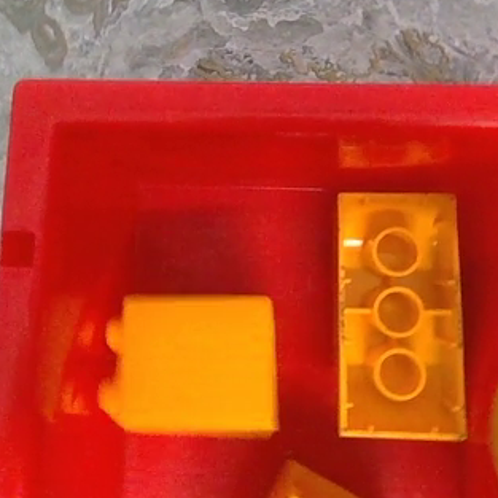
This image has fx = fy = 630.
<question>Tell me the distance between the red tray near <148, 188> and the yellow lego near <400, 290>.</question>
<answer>about 8.2 cm</answer>
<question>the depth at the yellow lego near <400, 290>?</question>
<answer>about 16.6 cm</answer>
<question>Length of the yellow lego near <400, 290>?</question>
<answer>about 6.3 cm</answer>
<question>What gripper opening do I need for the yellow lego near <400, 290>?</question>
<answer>about 3.1 cm</answer>
